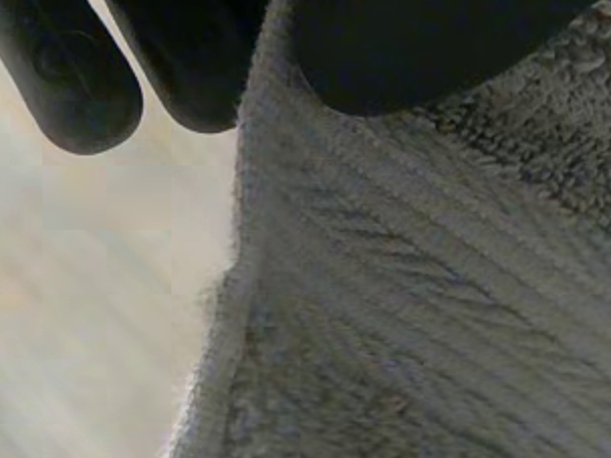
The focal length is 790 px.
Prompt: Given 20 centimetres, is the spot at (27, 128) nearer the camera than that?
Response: No.

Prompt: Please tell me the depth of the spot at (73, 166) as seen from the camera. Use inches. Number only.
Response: 20.2

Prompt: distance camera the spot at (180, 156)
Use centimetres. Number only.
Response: 51.9

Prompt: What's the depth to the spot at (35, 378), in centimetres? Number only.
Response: 52.3

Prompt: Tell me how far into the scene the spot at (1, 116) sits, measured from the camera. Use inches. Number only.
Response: 20.0

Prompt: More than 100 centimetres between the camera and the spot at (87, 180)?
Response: No.

